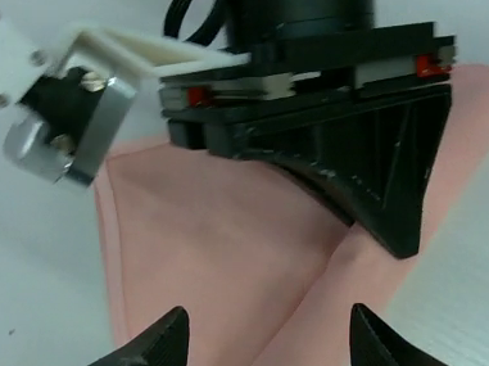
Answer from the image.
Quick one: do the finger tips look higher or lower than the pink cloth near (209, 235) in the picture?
lower

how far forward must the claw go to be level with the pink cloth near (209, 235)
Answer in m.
0.098 meters

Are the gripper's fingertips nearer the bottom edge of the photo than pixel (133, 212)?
yes

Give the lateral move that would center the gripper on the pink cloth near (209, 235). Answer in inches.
left by 1.2 inches

